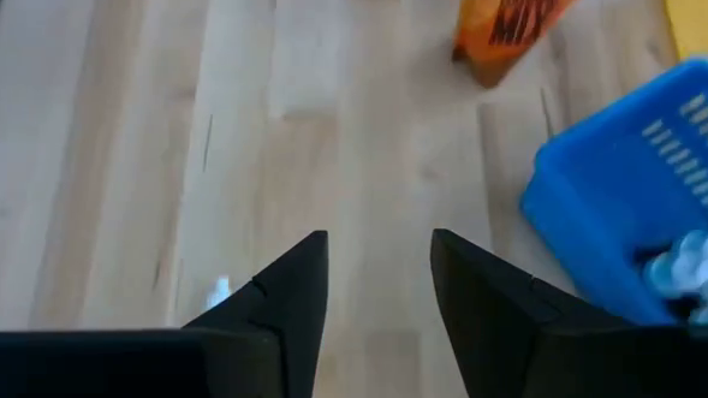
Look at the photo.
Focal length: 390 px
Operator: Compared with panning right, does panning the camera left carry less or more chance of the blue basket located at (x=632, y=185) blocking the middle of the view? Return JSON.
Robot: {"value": "less"}
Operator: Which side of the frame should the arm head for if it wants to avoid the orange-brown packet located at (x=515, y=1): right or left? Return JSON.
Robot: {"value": "left"}
